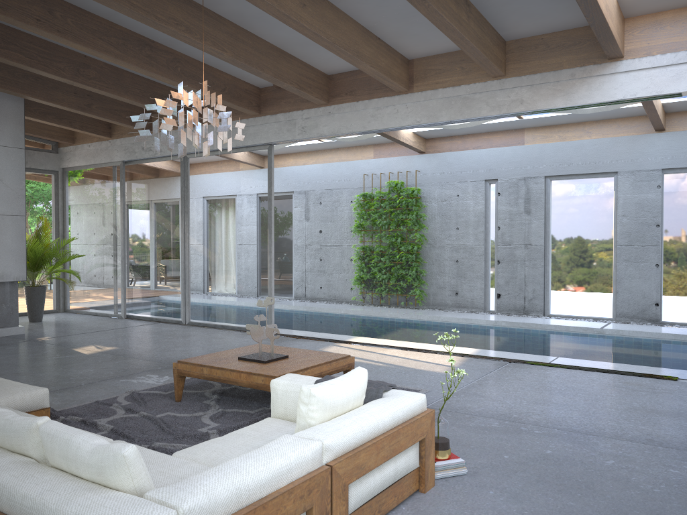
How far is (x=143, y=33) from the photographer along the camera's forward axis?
6.69 meters

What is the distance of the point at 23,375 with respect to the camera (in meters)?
5.94

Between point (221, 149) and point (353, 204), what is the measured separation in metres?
8.17

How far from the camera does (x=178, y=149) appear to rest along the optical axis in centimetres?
421

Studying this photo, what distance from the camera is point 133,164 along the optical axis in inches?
405

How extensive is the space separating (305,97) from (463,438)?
497cm

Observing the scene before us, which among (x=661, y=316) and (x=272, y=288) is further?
(x=661, y=316)

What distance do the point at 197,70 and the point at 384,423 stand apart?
5945mm

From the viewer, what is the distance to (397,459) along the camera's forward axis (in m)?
2.91

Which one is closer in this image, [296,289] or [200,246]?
[200,246]

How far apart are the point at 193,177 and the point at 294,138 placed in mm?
2186

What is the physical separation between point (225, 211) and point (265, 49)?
3.00m

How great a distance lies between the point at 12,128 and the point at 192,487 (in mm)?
8207

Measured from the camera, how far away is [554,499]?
10.0 ft

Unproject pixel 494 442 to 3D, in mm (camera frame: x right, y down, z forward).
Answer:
(997, 1223, 3938)

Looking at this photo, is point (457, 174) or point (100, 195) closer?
point (100, 195)

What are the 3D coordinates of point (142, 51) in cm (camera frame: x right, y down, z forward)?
(-228, -234, 676)

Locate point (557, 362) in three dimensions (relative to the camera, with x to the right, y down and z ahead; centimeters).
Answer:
(236, 116, 658)

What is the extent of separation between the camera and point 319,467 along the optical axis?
7.83ft

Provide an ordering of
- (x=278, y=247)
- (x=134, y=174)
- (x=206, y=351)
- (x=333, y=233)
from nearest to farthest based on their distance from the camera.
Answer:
(x=206, y=351)
(x=134, y=174)
(x=333, y=233)
(x=278, y=247)

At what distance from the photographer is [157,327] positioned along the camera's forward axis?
9.28m

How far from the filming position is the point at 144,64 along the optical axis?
678 cm

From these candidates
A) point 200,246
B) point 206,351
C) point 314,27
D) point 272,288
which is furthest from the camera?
point 200,246
